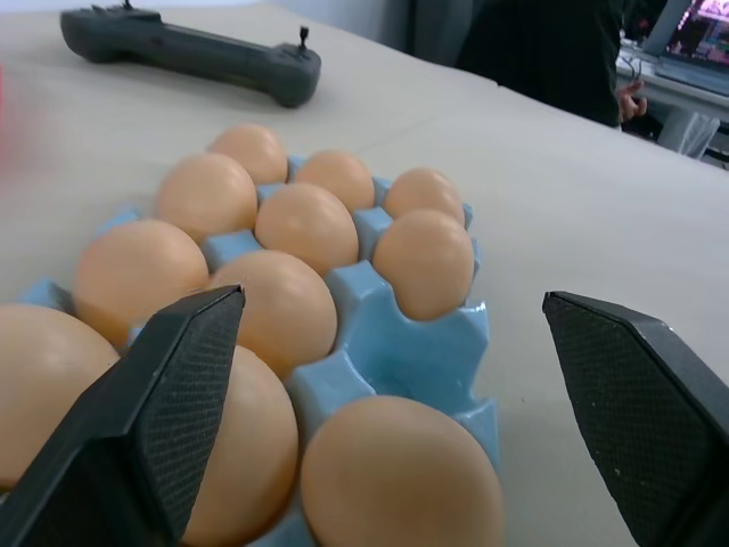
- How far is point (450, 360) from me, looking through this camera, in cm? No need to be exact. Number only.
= 16
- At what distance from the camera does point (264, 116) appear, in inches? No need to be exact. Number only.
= 14
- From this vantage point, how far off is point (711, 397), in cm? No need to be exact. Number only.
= 6
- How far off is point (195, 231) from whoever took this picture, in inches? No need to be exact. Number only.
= 7
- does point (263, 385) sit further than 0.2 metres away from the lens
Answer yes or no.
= No
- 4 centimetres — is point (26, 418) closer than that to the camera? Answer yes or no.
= No
